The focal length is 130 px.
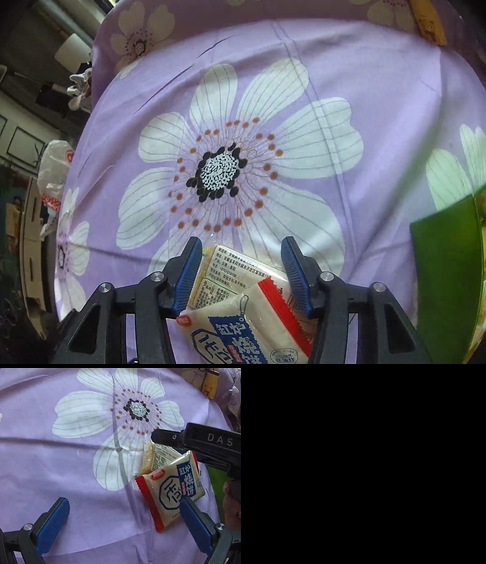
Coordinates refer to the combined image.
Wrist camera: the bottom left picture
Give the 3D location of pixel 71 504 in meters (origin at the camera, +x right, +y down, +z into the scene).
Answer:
(-0.046, 0.036, 0.116)

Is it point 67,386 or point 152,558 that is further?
point 67,386

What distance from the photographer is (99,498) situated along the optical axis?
5.12 inches

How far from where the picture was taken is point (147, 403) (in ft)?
0.718

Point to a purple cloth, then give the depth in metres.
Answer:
[43,383], 0.136 metres

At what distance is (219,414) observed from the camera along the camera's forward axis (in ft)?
1.405

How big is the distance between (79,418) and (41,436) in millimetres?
52

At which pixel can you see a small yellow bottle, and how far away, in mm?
(211, 383), 406 mm

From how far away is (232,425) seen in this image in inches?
22.18

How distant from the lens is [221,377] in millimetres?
397

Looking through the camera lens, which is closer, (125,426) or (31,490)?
(31,490)

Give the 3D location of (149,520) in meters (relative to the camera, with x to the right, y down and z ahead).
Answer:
(0.033, 0.063, 0.144)

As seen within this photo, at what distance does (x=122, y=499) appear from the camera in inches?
5.49

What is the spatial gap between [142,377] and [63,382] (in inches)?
6.93

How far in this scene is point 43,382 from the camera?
0.446 ft

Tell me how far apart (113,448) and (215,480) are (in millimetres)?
219

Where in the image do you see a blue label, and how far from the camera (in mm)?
(186, 478), 151 mm

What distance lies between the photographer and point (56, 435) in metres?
0.130

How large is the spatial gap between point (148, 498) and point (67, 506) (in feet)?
0.274

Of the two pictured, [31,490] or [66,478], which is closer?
[31,490]
